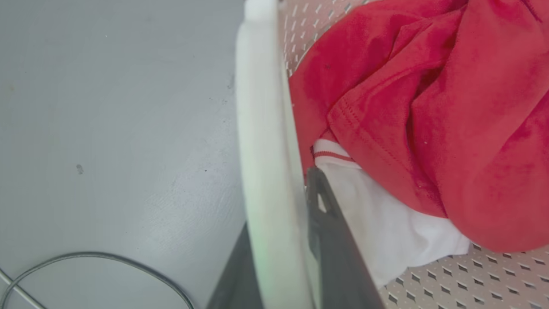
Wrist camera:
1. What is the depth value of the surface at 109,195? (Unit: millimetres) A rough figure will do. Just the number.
421
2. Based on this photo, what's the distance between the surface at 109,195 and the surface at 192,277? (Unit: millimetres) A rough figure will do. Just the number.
167
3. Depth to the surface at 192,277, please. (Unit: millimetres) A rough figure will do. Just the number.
426
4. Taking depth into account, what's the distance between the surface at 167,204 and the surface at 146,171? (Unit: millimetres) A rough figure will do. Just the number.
55
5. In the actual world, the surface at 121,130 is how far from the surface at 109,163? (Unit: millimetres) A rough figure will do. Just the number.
51
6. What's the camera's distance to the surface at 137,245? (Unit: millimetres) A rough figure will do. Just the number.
430
